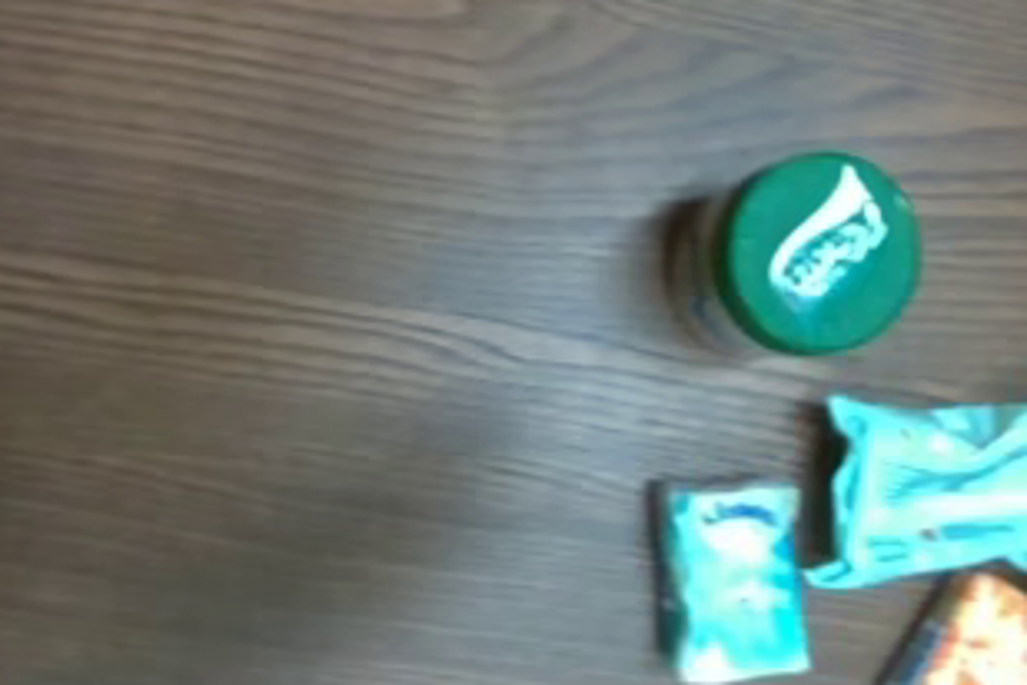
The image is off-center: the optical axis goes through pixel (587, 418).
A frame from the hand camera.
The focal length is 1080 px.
> With axes x right, y down, z forward, give the vector in cm that goes from the camera to the jar lid.
7.6, -5.9, 34.5
> so where's the packet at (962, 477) relative to the camera? x, y, z please, in cm, axes x right, y down, z forward.
14.7, 2.3, 42.1
